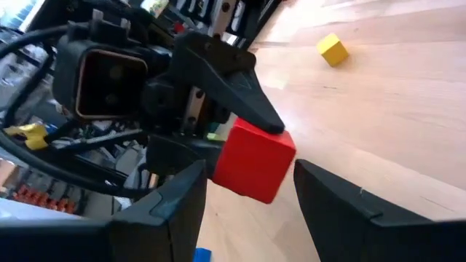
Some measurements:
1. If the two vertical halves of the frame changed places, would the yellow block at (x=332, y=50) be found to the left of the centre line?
yes
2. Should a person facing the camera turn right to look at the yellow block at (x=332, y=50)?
no
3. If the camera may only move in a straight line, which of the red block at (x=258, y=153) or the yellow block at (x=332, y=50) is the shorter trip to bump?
the red block
